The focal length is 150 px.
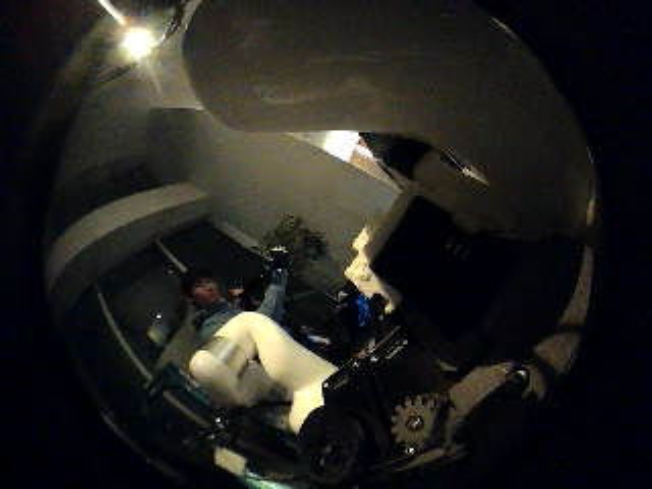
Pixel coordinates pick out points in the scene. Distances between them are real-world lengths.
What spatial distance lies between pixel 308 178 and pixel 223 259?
1955mm

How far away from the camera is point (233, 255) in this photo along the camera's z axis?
2486 millimetres

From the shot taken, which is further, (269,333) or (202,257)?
(202,257)

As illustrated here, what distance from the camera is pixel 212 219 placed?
2.80 m

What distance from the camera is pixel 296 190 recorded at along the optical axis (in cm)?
206.0

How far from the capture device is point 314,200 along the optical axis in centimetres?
206.8

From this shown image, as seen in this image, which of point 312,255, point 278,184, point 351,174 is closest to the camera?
point 351,174

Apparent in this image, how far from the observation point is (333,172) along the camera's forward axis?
1.82 meters

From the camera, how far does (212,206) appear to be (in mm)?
2666

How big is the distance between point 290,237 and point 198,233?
1.93 m

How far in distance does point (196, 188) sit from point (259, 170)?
176.8 cm

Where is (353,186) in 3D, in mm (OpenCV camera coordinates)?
(368, -681, 1837)

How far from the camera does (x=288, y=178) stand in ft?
6.58

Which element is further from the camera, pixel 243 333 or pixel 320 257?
pixel 320 257

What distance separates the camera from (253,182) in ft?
7.11

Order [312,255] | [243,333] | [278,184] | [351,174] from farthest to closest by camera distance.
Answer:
1. [312,255]
2. [278,184]
3. [351,174]
4. [243,333]

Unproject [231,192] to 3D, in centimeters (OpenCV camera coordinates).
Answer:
(-162.2, -84.9, 237.2)

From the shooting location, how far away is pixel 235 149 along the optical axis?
196.7 centimetres

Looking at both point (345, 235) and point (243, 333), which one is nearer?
point (243, 333)

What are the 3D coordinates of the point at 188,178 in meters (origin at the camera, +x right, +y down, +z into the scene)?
(-2.960, -1.373, 2.496)

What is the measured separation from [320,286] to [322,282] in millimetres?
118

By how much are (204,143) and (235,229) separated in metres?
1.76

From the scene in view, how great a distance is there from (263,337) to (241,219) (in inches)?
110.43
